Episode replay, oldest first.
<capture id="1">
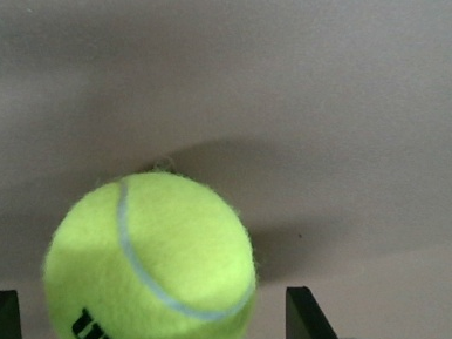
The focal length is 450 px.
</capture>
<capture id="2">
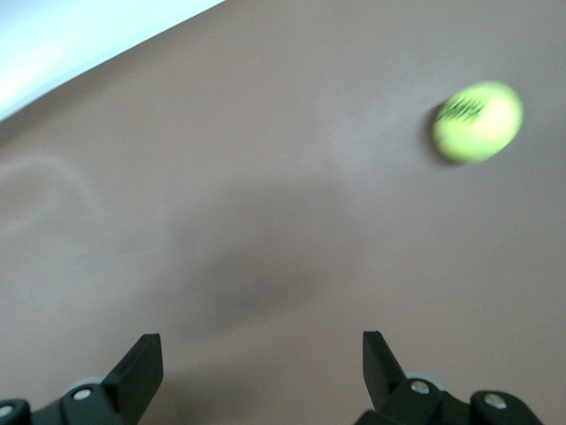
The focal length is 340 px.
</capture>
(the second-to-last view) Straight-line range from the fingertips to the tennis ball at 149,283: 0.043 m.
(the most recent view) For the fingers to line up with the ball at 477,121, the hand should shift 0.180 m right.
